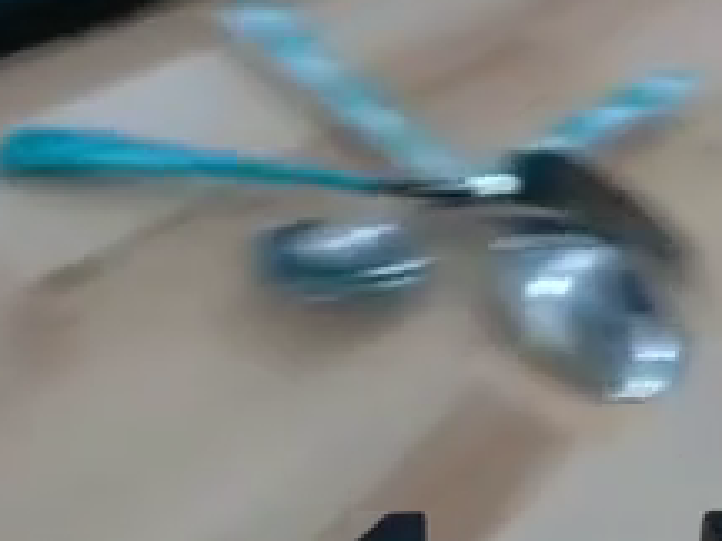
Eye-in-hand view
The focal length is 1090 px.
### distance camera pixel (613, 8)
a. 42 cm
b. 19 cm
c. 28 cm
a

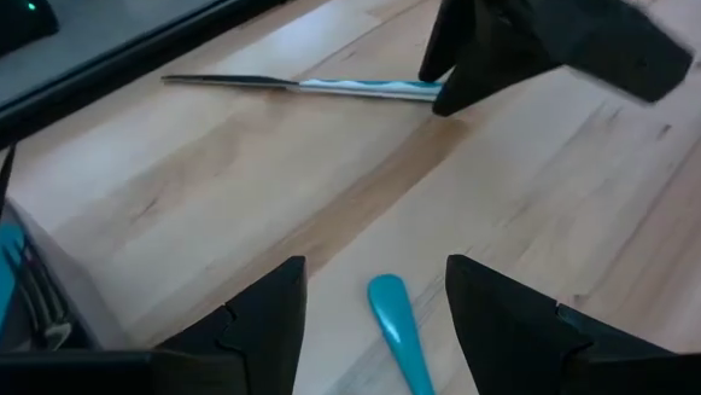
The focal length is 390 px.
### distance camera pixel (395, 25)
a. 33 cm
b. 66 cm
a

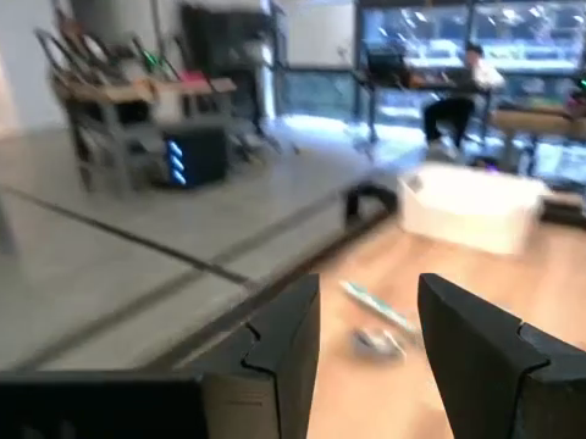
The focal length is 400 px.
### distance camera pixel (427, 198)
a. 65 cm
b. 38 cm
a

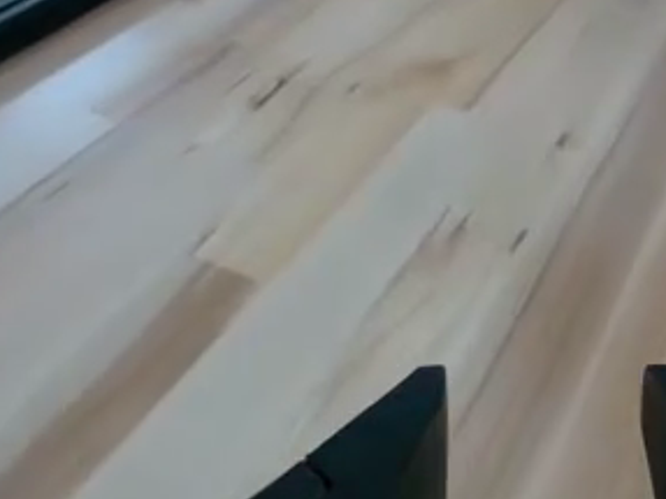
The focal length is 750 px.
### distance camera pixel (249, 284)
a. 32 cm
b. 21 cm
a

